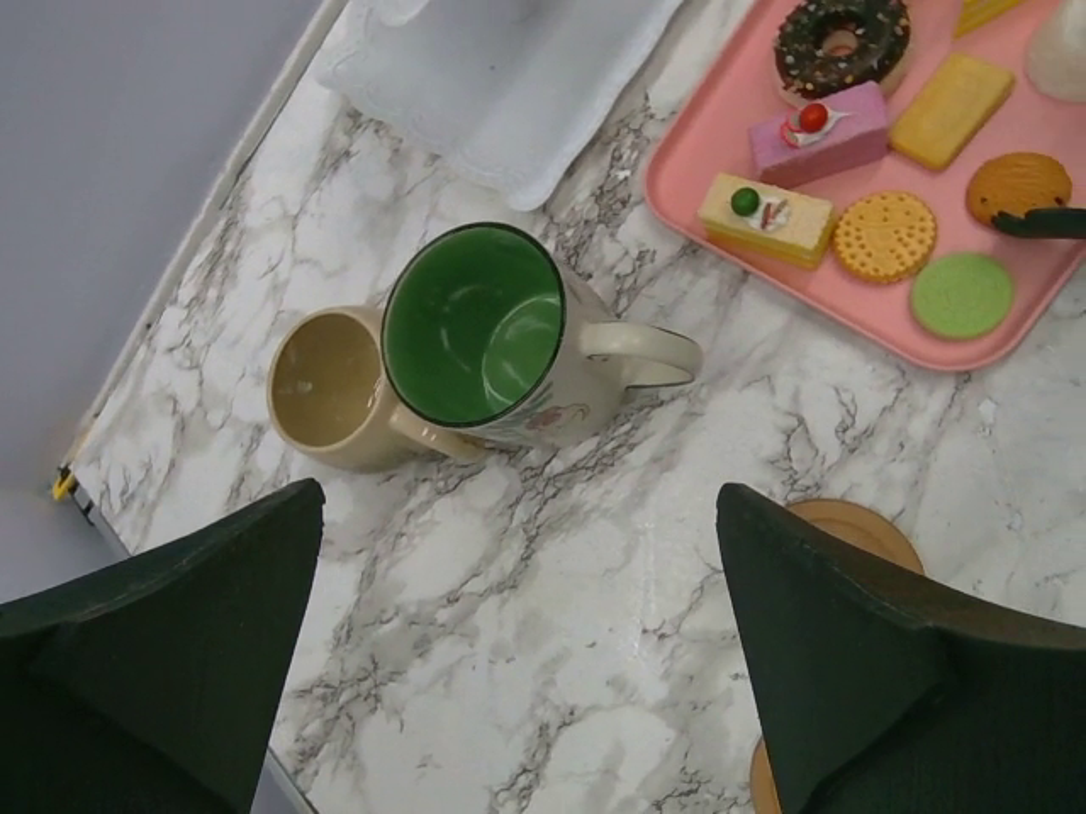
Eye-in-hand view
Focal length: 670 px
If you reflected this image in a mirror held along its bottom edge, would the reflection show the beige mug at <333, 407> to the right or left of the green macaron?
left

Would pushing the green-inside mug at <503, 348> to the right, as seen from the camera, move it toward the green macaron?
yes

